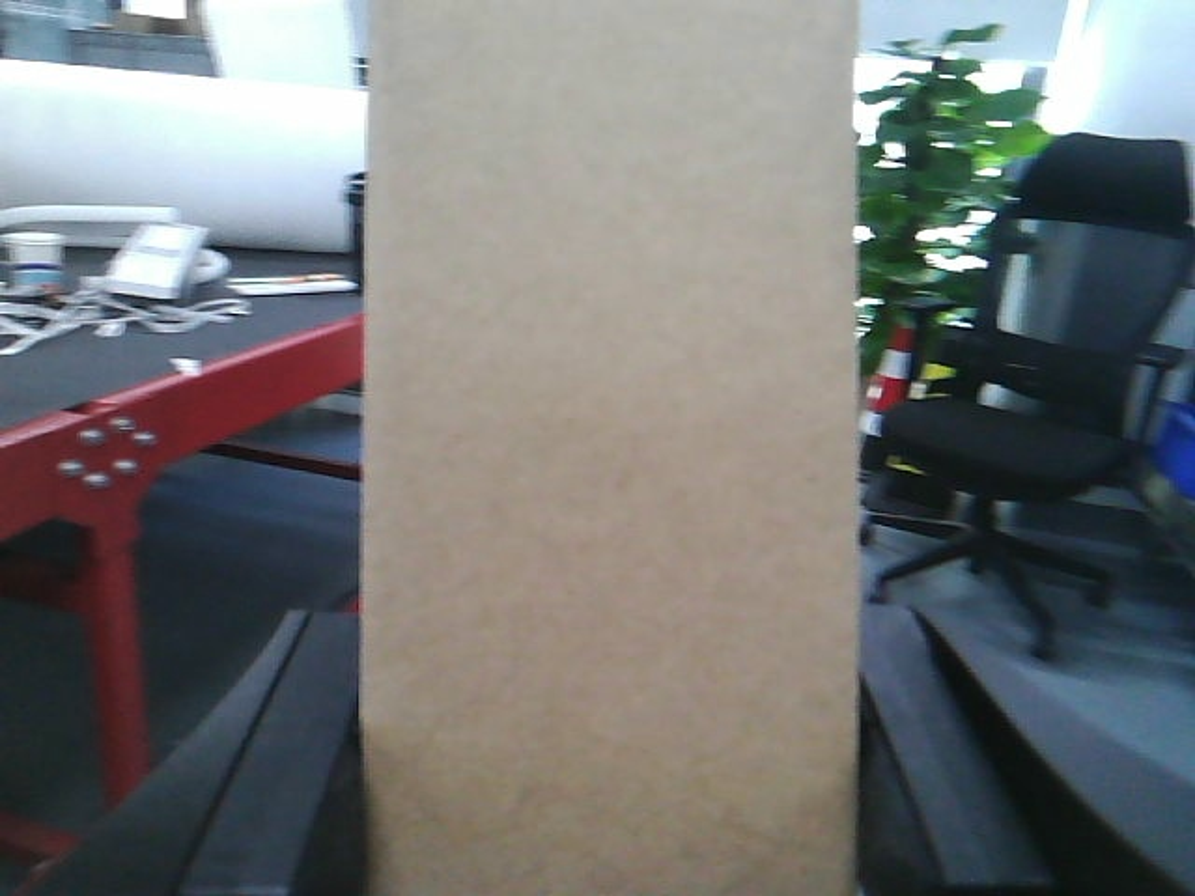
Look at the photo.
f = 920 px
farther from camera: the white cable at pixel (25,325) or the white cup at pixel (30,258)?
the white cup

